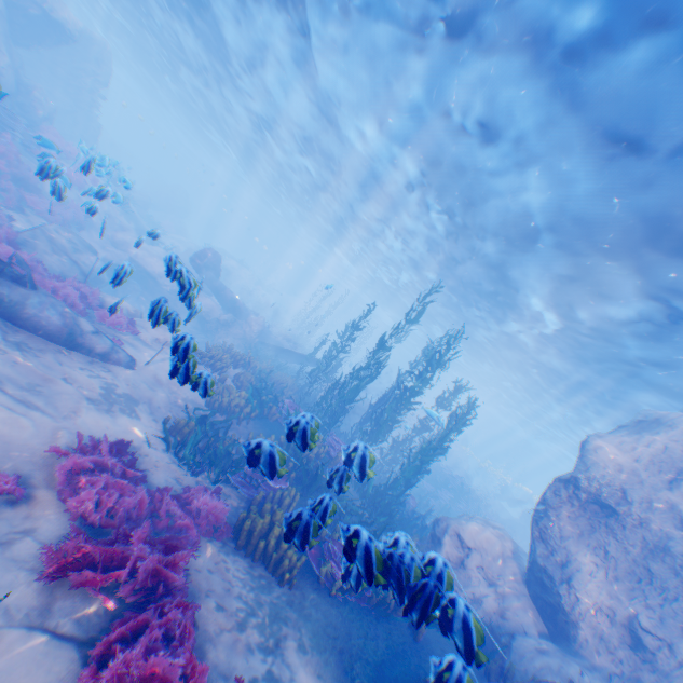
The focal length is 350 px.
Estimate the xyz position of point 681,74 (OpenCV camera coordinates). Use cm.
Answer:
(654, -513, 667)

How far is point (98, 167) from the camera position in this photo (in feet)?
36.5

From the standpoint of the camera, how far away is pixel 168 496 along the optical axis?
629cm

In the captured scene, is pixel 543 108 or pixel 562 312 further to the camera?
pixel 562 312

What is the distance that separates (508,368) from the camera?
32715mm

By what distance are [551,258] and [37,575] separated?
17072 mm

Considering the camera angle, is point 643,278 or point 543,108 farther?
point 643,278

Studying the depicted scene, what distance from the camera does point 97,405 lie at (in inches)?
303

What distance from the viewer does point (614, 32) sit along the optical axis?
686cm

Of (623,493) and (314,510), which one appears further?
(623,493)

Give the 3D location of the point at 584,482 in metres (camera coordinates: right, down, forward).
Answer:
(6.82, 3.97, 9.71)

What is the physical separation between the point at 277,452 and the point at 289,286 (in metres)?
63.4

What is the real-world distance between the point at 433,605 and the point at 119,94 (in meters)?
99.3

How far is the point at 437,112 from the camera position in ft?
39.5

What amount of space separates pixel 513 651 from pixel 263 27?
23010mm

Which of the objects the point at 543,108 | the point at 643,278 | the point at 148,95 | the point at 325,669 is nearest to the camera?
the point at 325,669

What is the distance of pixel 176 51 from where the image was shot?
25687 millimetres

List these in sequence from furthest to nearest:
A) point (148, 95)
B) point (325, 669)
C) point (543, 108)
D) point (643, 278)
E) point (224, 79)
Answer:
point (148, 95), point (224, 79), point (643, 278), point (543, 108), point (325, 669)

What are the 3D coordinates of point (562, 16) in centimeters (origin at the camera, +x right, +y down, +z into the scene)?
(462, -679, 724)

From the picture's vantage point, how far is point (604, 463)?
32.3 feet

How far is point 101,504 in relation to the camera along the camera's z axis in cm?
526

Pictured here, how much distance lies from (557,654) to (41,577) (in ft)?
32.1

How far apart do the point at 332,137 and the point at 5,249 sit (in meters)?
15.8
